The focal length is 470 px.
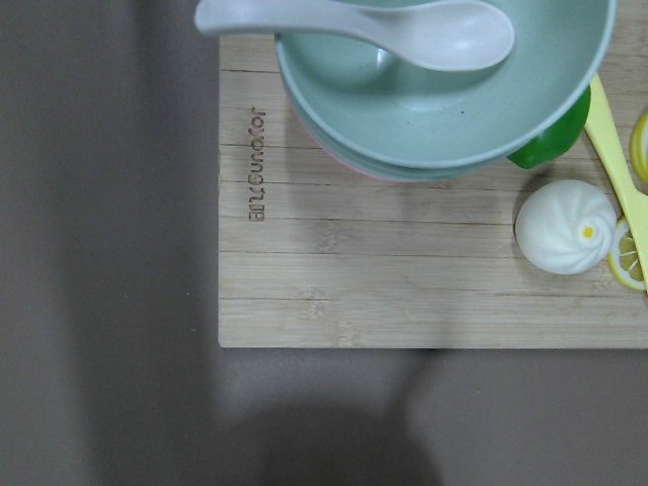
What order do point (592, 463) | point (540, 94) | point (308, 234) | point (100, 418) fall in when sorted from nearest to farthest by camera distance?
1. point (540, 94)
2. point (308, 234)
3. point (100, 418)
4. point (592, 463)

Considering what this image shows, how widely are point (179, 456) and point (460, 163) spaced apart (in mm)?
281

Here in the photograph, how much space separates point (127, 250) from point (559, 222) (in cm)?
27.5

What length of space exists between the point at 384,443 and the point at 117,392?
7.53 inches

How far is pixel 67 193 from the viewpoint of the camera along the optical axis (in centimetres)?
30.5

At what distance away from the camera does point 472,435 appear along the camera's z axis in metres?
0.344

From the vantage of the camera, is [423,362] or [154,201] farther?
[423,362]

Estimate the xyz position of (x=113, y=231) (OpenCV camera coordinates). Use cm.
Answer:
(-14.0, -0.7, 30.9)

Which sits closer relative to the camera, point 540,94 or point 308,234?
point 540,94

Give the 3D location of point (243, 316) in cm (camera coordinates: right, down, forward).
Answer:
(-5.3, 4.9, 30.6)

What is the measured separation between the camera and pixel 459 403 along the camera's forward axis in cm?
34.0

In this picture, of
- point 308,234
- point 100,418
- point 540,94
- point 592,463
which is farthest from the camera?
point 592,463

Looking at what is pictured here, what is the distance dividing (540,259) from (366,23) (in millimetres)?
181

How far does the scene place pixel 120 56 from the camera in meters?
0.297

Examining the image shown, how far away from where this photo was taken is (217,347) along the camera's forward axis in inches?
12.72

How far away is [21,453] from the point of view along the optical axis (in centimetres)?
32.2

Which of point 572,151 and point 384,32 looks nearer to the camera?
point 384,32

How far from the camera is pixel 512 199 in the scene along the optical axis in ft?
1.018

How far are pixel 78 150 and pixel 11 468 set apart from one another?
225 mm

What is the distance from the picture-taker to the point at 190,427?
328 millimetres

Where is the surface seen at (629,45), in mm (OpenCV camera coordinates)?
(199, -129, 305)

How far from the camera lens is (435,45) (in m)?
0.226

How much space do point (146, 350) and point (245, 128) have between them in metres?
0.165
